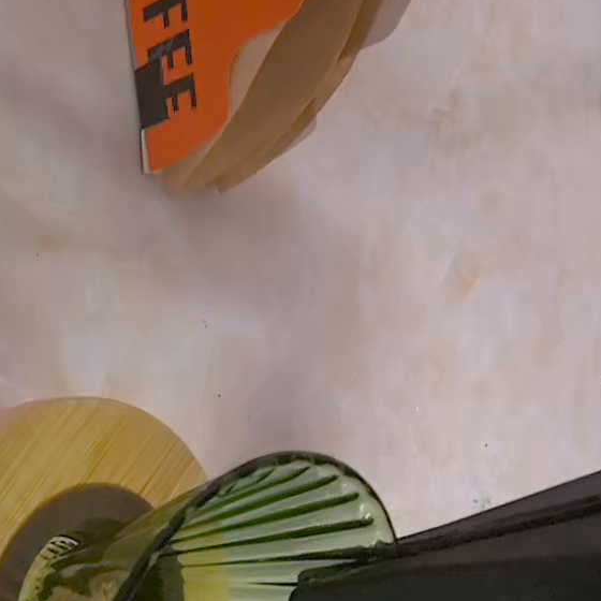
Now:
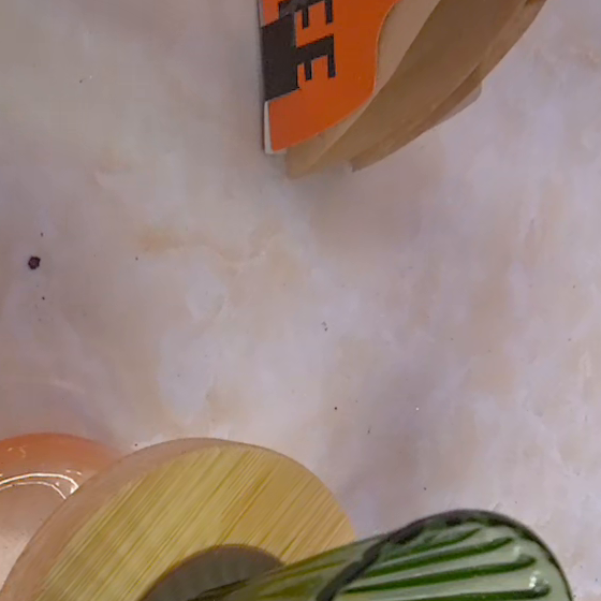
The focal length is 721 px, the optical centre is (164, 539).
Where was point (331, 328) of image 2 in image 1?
[209, 326]
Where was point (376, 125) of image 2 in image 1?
[233, 148]
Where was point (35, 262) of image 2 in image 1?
out of view
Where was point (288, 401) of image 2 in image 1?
[176, 388]
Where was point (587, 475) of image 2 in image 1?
[441, 468]
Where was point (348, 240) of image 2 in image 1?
[219, 252]
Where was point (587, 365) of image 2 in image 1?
[432, 371]
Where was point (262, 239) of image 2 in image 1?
[145, 246]
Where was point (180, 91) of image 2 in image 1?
[69, 118]
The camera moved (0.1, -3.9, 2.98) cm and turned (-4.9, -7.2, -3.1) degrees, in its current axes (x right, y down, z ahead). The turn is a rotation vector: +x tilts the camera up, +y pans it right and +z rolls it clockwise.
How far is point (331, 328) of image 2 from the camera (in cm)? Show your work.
Match in image 1: (209, 326)
Lens distortion: small, but non-square pixels can throw off triangulation
Estimated depth ≈ 28.8 cm
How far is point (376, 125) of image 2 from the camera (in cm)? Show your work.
Match in image 1: (233, 148)
Lens distortion: small, but non-square pixels can throw off triangulation
Estimated depth ≈ 23.6 cm
